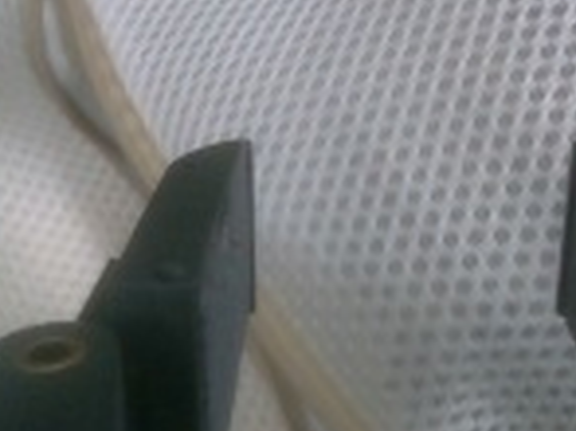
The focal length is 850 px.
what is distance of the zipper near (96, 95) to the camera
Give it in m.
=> 0.204
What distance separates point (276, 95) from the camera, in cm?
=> 18.4
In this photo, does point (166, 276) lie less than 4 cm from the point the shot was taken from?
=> No
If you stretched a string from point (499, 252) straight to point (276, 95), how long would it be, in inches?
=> 2.3
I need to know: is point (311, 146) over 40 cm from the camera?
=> No
